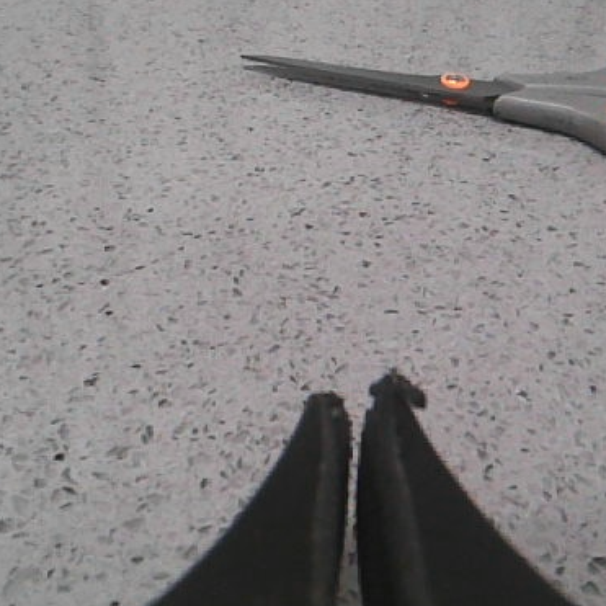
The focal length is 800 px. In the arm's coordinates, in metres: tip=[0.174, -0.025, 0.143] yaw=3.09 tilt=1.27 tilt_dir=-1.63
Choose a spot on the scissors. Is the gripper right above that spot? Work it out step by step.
Scissors: at (556, 111)
Going straight down, the gripper lands at: (336, 593)
Gap right in the picture ~ 0.074 m
Gap up in the picture ~ 0.177 m
Picture right, in the arm's axes = (cos(yaw), sin(yaw)) = (cos(3.09), sin(3.09)) = (-0.999, 0.052)
Picture up, in the arm's axes = (-sin(yaw), cos(yaw)) = (-0.052, -0.999)
Move = gap right * picture right + gap up * picture up = 0.074 * (-0.999, 0.052) + 0.177 * (-0.052, -0.999) = (-0.083, -0.173) m
Goal = tip + move = (0.174, -0.025) + (-0.083, -0.173) = (0.091, -0.198) m
Length of the move = sqrt((-0.083)**2 + (-0.173)**2) = 0.192 m
Lined up (within 0.02 m)? 0.192 >= 0.02, so no
